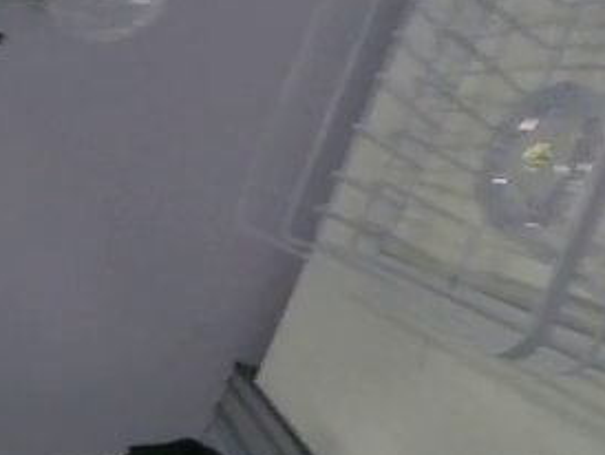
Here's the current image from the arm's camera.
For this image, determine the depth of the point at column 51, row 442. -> 842 millimeters.
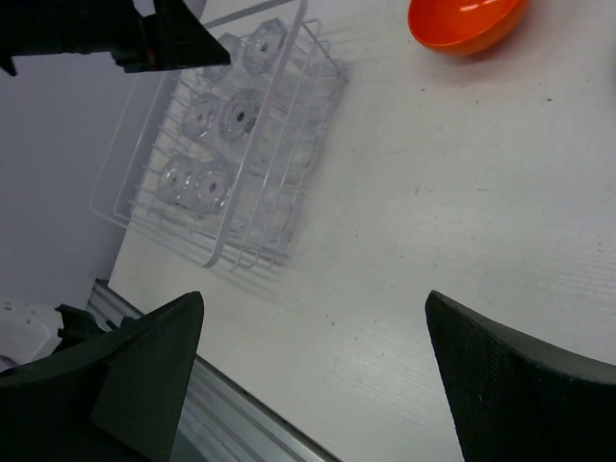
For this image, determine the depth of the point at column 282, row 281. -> 459 millimeters.
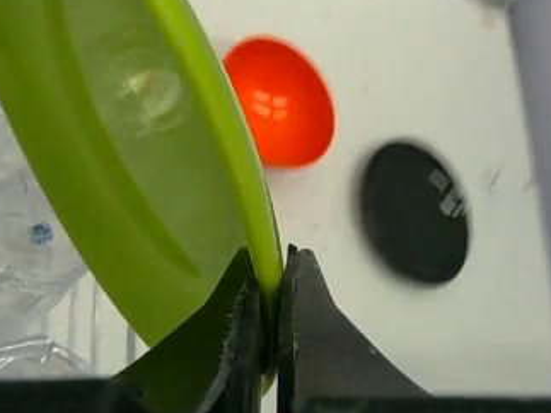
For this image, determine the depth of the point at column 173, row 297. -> 202 millimeters.
